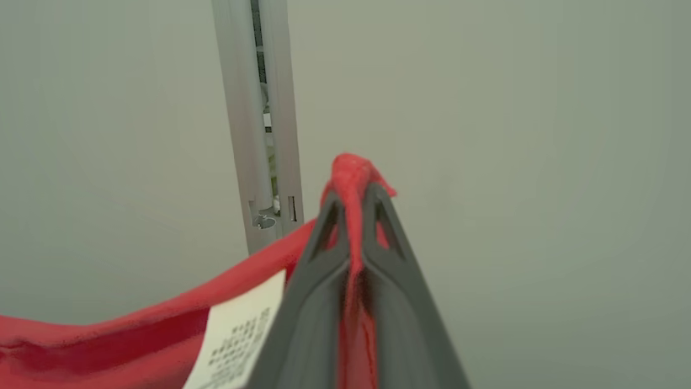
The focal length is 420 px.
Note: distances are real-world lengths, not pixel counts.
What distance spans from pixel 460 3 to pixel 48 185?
54.4cm

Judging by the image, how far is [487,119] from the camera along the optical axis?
455mm

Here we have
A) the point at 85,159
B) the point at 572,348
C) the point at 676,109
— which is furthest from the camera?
the point at 572,348

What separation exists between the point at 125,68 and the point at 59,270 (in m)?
0.306

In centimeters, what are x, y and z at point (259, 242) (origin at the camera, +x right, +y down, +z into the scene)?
(-10.9, 6.1, 53.3)

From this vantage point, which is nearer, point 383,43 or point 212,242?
point 383,43

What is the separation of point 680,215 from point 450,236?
260 millimetres

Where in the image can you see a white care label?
(233, 346)

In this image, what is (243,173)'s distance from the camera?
19.67 inches

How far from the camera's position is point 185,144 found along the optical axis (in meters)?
0.487

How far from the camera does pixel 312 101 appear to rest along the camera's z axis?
1.531ft

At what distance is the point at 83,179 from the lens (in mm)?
514

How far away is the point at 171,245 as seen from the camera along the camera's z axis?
0.538m

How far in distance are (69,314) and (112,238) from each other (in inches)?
5.99

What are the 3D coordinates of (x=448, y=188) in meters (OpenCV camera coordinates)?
(0.121, -0.007, 0.488)

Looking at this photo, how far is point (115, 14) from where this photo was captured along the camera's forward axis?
1.439 ft

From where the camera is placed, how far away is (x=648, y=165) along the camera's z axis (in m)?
0.456

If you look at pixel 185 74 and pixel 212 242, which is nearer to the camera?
pixel 185 74

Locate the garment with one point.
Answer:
(56, 368)
